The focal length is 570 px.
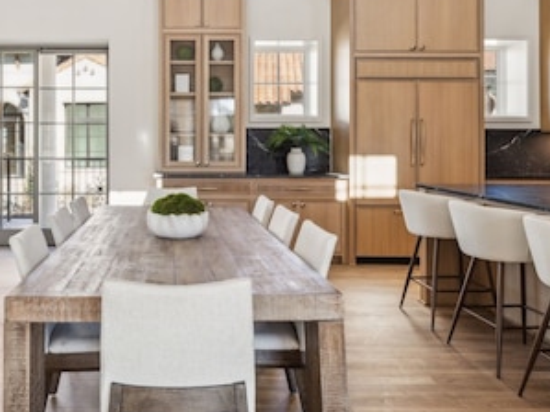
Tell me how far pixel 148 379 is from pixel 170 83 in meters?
4.09

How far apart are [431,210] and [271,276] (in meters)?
2.03

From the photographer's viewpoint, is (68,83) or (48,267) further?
(68,83)

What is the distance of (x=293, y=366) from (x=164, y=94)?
3639mm

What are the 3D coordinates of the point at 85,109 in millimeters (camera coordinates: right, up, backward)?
(-1981, 1004, -5622)

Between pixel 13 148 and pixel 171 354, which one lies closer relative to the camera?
pixel 171 354

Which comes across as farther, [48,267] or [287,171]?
[287,171]

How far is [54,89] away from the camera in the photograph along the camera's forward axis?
554 cm

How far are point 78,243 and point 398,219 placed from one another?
3643 millimetres

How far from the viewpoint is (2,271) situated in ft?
15.3

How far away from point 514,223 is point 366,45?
264 centimetres

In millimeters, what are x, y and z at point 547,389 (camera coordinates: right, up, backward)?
(1231, -827, -3063)

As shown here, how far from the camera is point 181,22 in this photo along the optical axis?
5.13m

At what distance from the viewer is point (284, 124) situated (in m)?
5.82

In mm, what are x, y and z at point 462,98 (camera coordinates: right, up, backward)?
(1644, 996, -5402)

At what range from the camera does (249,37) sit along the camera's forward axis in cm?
566

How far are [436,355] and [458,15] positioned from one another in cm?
322

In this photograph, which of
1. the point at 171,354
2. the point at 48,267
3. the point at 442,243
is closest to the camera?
the point at 171,354

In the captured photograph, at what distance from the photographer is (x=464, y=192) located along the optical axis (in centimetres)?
376

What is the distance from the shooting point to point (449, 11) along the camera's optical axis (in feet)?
17.2

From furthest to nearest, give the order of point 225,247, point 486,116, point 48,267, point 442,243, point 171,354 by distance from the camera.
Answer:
point 486,116 → point 442,243 → point 225,247 → point 48,267 → point 171,354

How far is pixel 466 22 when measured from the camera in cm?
528

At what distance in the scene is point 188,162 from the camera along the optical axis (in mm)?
5327
